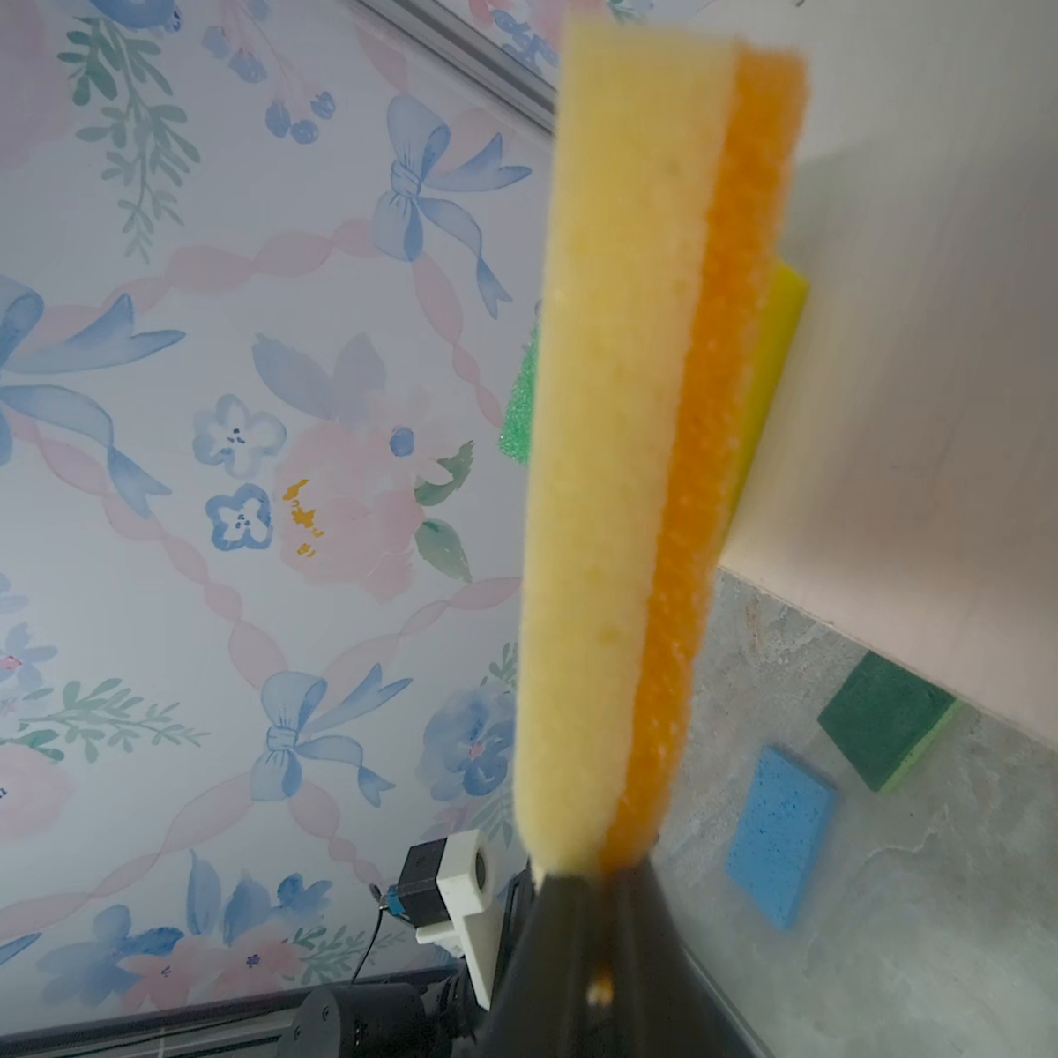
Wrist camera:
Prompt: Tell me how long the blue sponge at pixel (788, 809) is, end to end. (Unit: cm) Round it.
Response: 12 cm.

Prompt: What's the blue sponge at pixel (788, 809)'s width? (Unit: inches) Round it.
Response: 3 in.

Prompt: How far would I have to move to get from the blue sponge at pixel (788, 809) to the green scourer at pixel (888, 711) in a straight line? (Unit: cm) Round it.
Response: 13 cm.

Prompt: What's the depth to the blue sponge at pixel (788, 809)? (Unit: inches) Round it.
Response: 20 in.

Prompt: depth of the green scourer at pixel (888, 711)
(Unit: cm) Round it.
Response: 46 cm.

